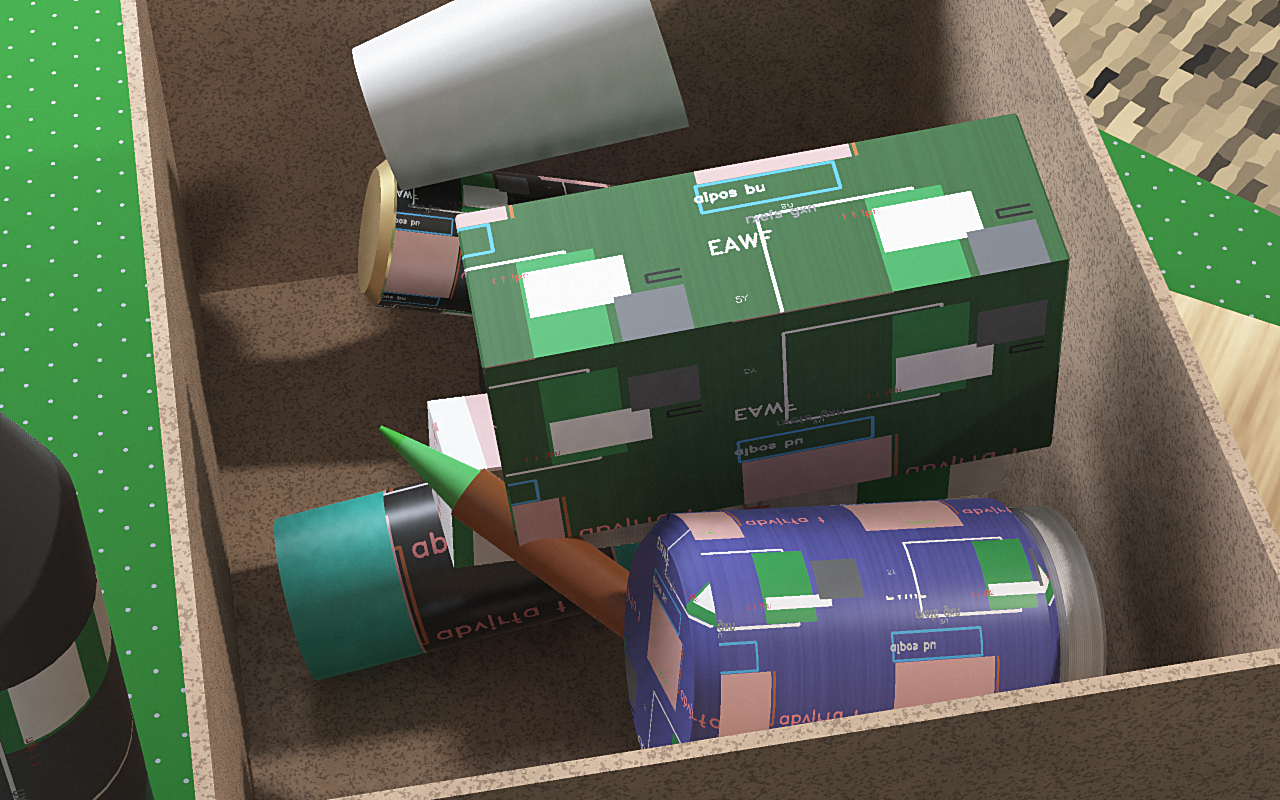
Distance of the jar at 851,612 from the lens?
Approximately 73.7 cm.
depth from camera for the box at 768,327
That's 75.4 cm.
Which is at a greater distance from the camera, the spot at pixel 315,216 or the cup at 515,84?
The spot at pixel 315,216.
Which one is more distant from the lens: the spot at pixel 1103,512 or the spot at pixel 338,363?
I'd go with the spot at pixel 338,363.
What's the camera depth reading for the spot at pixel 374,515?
91.8 cm from the camera.
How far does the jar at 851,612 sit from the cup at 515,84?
It's about 23.3 cm.
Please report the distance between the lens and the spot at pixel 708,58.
103.0 cm or so.
